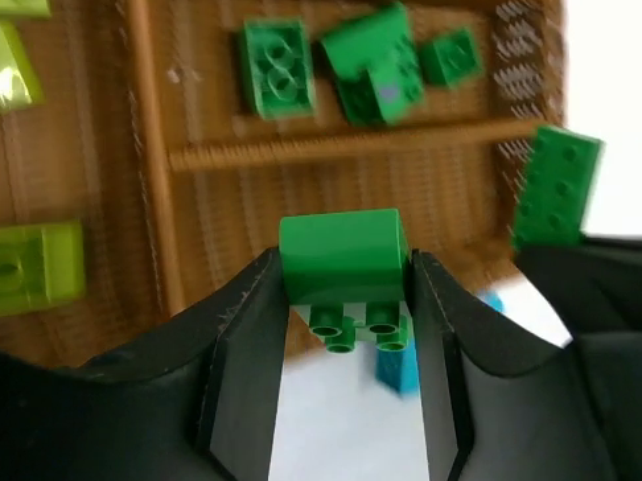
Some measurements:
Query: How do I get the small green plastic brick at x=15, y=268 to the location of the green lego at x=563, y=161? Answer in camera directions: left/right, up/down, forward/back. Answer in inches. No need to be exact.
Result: 9 to the right, 2 up and 1 forward
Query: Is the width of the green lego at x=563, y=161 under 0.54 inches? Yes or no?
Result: no
